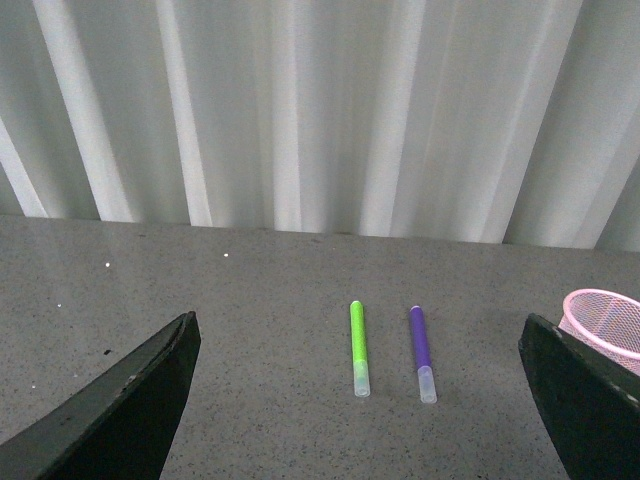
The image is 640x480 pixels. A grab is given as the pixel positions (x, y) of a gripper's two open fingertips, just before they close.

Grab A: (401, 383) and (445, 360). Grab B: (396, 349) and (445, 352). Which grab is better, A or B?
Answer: B

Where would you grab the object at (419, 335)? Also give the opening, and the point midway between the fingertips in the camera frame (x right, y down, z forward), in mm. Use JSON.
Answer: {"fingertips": [[405, 349], [437, 353]], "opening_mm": 36, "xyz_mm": [115, 120, 452]}

